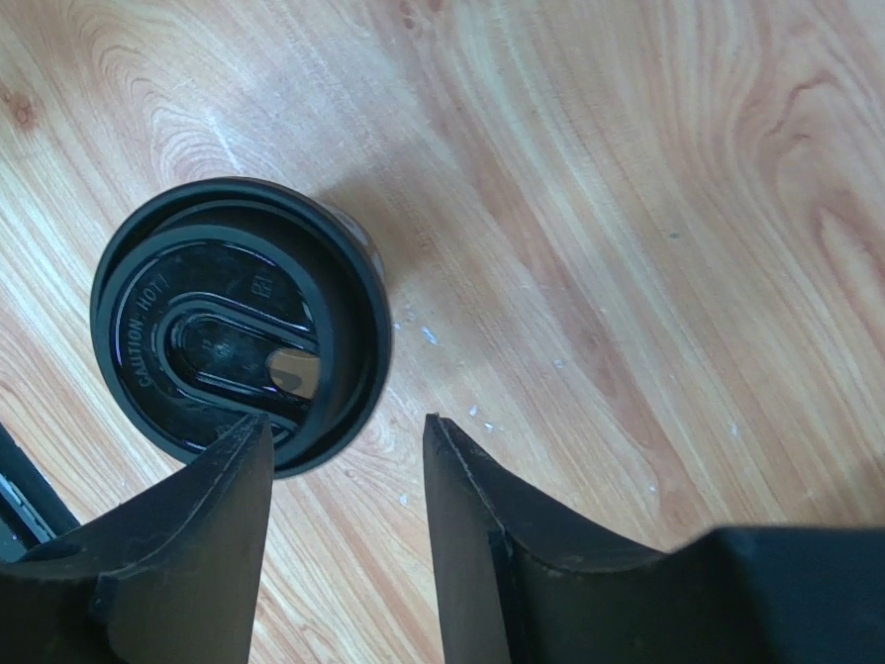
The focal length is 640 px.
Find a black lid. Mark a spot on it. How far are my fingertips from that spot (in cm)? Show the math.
Where the fingertips would meet: at (344, 427), depth: about 14.9 cm
Black lid: at (239, 295), depth: about 16.4 cm
Ahead = object depth - fingertip depth = 16.4 - 14.9 = 1.5 cm
Right of the fingertips: about -2.7 cm
Down from the fingertips: about -3.2 cm
Distance = sqrt(ahead^2 + right^2 + down^2) = sqrt(1.5^2 + (-2.7)^2 + (-3.2)^2) = 4.4 cm
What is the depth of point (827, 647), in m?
0.031
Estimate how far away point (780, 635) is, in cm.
3.1
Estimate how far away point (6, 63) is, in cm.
26.7
